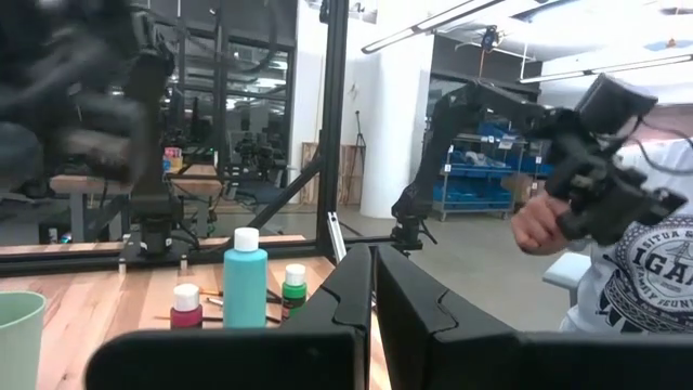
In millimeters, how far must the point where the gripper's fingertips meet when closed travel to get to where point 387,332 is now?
27

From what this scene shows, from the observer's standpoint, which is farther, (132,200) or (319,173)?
(319,173)

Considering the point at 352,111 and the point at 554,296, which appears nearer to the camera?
the point at 554,296

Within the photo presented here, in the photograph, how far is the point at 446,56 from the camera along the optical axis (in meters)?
4.722

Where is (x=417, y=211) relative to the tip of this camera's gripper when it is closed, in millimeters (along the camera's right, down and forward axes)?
(172, 16, 823)

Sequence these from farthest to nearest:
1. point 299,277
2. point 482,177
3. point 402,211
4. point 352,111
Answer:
point 482,177 → point 352,111 → point 402,211 → point 299,277

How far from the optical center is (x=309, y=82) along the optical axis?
4.500 metres

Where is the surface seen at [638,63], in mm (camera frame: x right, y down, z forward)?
(3313, -1544, 3972)

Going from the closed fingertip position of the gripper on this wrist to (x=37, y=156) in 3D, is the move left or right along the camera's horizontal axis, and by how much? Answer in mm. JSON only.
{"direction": "left", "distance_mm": 190}

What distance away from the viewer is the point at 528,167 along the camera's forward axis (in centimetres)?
485.5

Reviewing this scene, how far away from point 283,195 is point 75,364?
0.460 meters

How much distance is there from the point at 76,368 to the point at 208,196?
152.5 cm

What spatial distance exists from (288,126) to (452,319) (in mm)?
4641

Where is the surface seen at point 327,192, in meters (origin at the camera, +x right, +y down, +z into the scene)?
(-0.049, -0.014, 0.805)

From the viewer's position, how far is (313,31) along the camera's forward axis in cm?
442.0

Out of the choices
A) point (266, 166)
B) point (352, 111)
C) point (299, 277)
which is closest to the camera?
point (299, 277)

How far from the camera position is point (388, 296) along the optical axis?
0.085 metres

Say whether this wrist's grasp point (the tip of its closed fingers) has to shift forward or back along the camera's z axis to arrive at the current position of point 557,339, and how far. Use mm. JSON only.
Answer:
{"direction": "back", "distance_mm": 74}

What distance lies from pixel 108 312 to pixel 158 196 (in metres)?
0.228

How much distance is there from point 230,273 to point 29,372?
0.186 m

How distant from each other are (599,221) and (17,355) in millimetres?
582

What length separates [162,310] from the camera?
53.9 centimetres

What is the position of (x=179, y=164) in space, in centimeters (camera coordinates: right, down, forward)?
(-108.0, -21.8, 222.7)

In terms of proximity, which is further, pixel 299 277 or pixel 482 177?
pixel 482 177

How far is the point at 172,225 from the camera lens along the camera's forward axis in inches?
28.17

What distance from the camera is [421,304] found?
0.222 feet

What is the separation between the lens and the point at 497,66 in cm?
488.3
